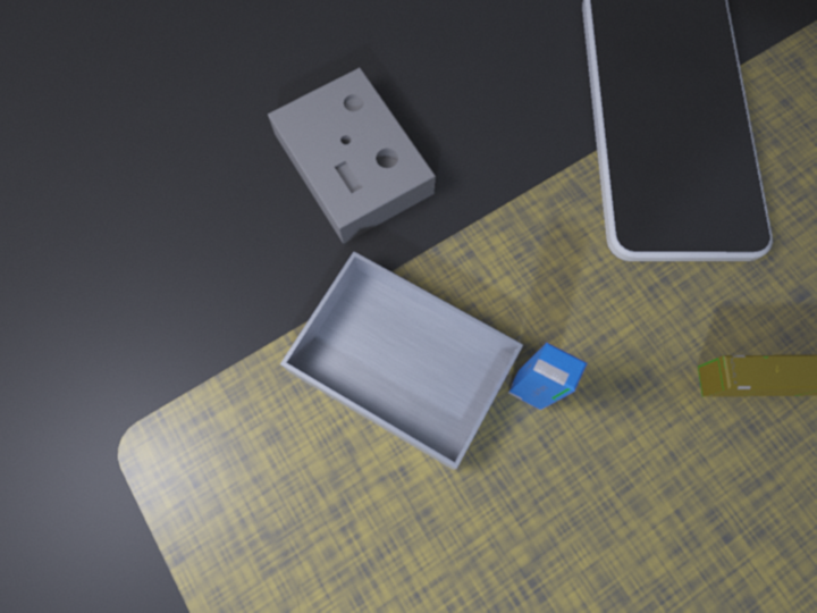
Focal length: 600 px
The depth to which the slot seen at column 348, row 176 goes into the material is 3 mm.
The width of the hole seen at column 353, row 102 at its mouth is 10 mm.
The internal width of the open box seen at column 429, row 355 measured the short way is 56 mm.
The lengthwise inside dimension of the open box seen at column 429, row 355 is 81 mm.
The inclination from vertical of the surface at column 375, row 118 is 90°.
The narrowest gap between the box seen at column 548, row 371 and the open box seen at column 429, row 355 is 5 mm.
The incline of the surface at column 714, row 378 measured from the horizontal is 90°.
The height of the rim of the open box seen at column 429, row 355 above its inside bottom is 17 mm.
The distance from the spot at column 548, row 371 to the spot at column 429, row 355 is 70 mm.
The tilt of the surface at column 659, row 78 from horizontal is 0°.
